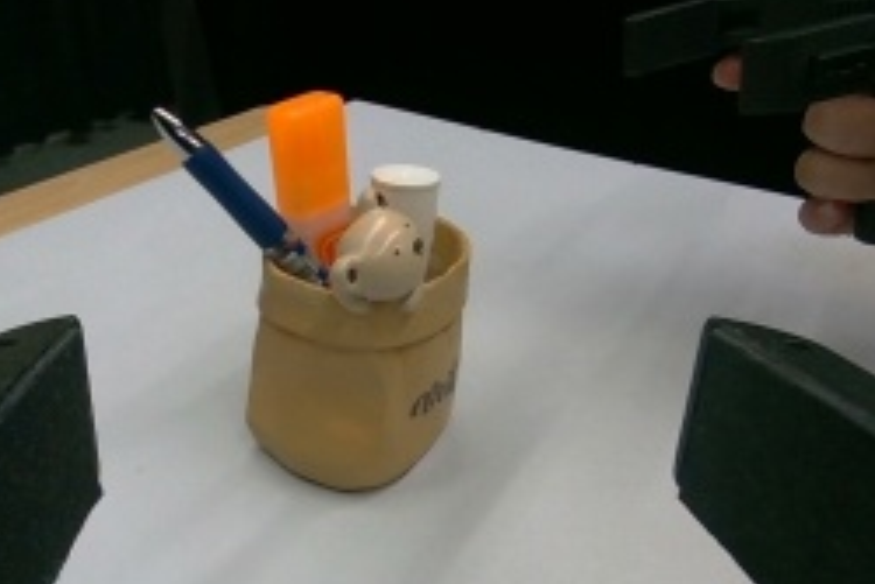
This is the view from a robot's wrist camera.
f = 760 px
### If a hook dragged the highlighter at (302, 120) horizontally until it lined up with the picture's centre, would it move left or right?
right

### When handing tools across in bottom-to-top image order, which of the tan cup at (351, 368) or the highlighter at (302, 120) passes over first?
the tan cup

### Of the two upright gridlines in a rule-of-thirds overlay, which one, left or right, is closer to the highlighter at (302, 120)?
left

